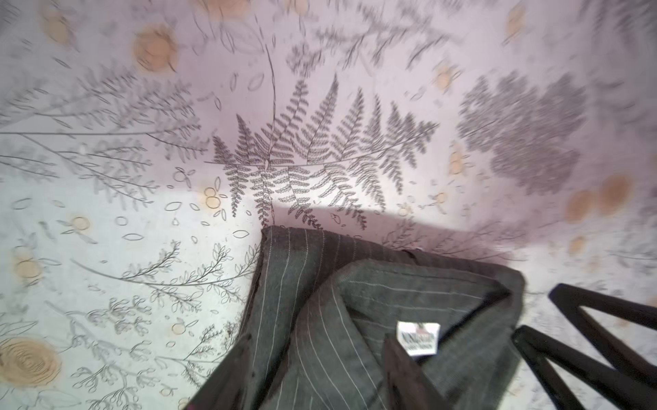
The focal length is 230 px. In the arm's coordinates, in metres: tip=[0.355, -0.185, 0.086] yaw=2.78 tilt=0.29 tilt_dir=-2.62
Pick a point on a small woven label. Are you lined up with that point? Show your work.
Small woven label: pixel (416, 335)
Going straight down, the gripper lands at: (300, 278)
Error right in the image ≈ 0.078 m
Error up in the image ≈ -0.042 m
Image right, in the arm's axes = (cos(yaw), sin(yaw)) = (cos(2.78), sin(2.78)) = (-0.935, 0.354)
Image up, in the arm's axes = (-sin(yaw), cos(yaw)) = (-0.354, -0.935)
Move = error right × image right + error up × image up = 0.078 × (-0.935, 0.354) + (-0.042) × (-0.354, -0.935) = (-0.058, 0.067) m
Target = tip + move = (0.355, -0.185) + (-0.058, 0.067) = (0.297, -0.118) m
Distance to move = √((-0.058)² + 0.067²) = 0.089 m
Lined up (within 0.02 m)? 0.089 ≥ 0.02, so no
